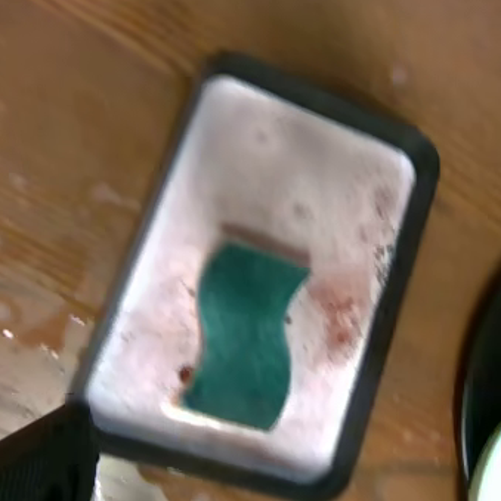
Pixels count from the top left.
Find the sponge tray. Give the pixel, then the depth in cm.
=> (x=271, y=155), 34.8 centimetres
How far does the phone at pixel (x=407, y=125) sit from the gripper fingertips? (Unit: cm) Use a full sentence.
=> I don't see a phone.
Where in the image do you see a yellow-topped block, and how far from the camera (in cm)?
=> I don't see any yellow-topped block in this image.
